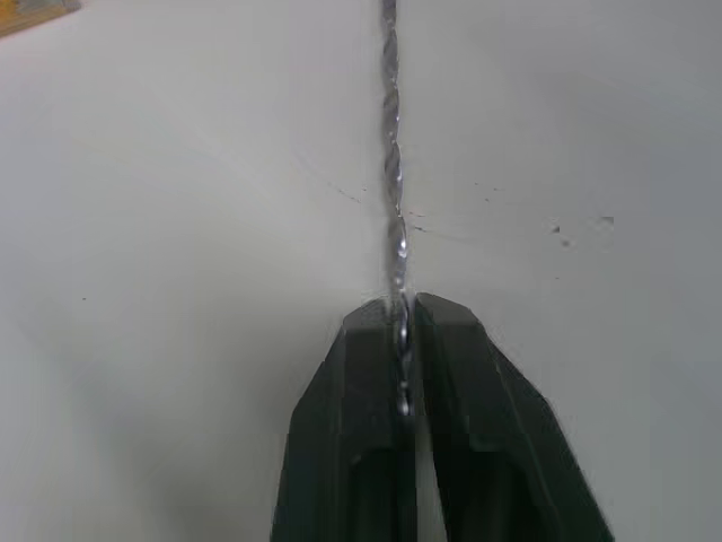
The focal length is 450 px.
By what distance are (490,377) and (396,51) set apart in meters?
0.108

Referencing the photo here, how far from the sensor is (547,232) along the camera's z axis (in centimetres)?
11.0

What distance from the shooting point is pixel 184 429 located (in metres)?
0.095

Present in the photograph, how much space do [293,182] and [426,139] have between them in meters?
0.038

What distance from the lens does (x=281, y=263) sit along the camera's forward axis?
4.32 inches

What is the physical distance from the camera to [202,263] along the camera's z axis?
0.365 feet

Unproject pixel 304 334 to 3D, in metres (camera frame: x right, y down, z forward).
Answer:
(-0.013, 0.015, 0.102)

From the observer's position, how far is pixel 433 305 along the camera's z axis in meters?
0.090

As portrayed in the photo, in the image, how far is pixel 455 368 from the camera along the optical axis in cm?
6.8

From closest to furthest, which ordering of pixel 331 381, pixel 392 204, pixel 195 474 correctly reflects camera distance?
pixel 331 381 → pixel 195 474 → pixel 392 204

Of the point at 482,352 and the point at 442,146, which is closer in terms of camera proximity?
the point at 482,352

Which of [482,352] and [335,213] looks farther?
[335,213]

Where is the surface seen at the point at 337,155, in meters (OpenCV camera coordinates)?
(-0.006, -0.031, 0.121)

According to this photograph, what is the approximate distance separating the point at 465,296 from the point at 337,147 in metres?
0.054

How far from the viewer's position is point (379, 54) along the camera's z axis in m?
0.134

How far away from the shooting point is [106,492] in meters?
0.090

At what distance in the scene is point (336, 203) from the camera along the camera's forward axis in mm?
115

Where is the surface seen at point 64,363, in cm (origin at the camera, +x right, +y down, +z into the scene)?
(-6.9, 2.2, 10.3)

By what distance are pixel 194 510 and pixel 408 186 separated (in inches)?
3.46

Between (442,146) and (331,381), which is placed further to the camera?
(442,146)

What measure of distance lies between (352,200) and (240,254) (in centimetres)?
3.2

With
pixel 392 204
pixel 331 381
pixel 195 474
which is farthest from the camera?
pixel 392 204
